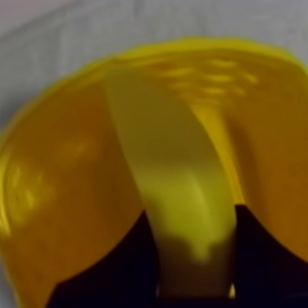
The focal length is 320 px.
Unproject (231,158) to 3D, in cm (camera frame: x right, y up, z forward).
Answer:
(6.0, -0.3, 24.0)

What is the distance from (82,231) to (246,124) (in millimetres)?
144

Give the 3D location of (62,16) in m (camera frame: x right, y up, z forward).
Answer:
(-0.091, 0.131, 0.275)

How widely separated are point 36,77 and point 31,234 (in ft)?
0.503

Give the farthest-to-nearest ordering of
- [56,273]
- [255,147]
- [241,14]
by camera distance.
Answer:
[241,14], [255,147], [56,273]

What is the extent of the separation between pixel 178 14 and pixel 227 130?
4.53 inches

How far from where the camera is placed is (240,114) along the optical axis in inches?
8.49

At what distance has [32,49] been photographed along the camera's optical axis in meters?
0.276

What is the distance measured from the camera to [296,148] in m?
0.167

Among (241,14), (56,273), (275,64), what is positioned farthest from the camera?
(241,14)

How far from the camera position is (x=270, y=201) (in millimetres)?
218

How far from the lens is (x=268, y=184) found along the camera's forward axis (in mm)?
215

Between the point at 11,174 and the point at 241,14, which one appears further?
the point at 241,14

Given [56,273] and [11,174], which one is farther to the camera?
[56,273]

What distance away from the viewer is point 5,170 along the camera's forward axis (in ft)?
0.541

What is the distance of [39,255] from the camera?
184 millimetres

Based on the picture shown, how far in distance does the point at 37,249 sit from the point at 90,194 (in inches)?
2.58

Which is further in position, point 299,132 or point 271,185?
point 271,185

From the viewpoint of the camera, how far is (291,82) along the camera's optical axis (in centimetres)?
14.4

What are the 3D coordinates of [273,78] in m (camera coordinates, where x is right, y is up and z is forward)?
(0.062, 0.040, 0.154)

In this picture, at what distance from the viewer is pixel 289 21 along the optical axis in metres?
0.247

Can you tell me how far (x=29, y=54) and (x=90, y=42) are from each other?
0.063m

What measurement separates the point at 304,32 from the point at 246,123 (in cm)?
11.4
